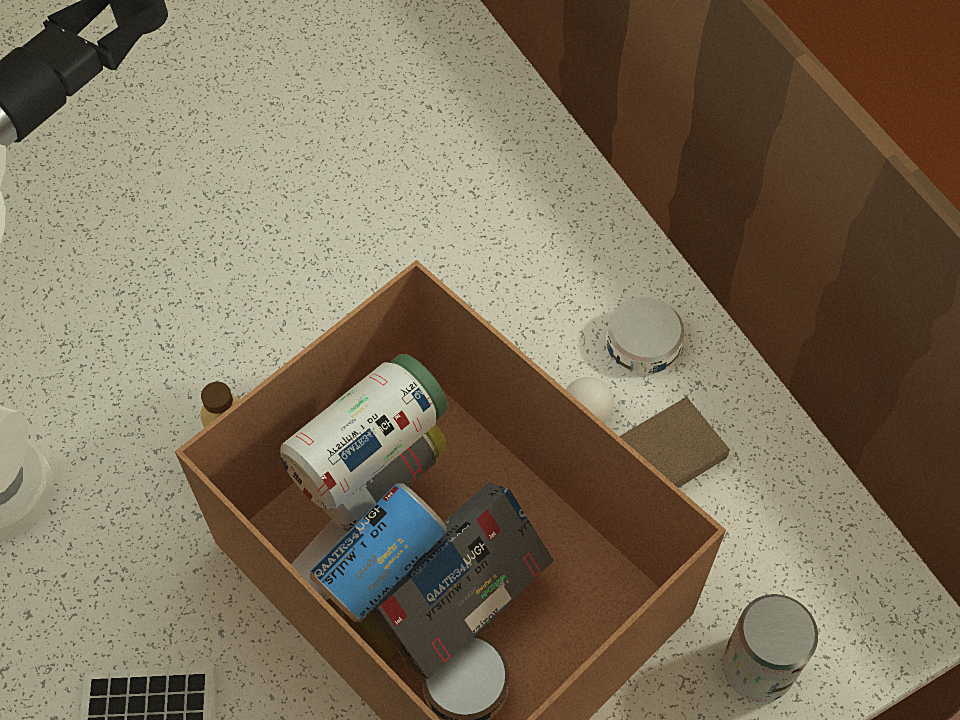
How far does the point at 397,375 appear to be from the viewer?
127.9 cm

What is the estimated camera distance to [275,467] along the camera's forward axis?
1.409 meters

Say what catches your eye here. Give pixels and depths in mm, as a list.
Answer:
- can (769, 647): 1264 mm

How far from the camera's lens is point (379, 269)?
5.266 feet

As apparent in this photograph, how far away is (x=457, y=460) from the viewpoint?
4.851 feet

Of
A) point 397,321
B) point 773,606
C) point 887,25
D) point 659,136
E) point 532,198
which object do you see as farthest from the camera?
point 887,25

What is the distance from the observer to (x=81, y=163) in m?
1.684

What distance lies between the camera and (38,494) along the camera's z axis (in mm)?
1427

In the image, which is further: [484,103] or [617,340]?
[484,103]

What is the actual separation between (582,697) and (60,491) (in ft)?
2.011

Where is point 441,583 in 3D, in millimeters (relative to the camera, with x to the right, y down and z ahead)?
(-37, 212, 1299)

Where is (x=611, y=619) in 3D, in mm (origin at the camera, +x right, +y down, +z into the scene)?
(133, 263, 1390)

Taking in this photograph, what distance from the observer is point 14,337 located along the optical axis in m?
1.561

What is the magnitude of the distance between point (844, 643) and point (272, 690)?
575 millimetres

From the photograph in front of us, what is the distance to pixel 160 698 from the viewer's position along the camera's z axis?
1.336 m

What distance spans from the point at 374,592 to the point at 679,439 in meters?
0.401

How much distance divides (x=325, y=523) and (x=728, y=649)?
0.433 meters

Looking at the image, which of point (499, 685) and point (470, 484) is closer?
point (499, 685)
